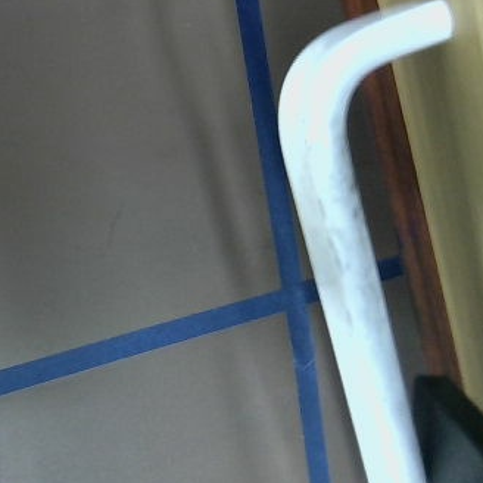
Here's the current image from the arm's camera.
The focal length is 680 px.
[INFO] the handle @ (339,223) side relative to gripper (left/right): right
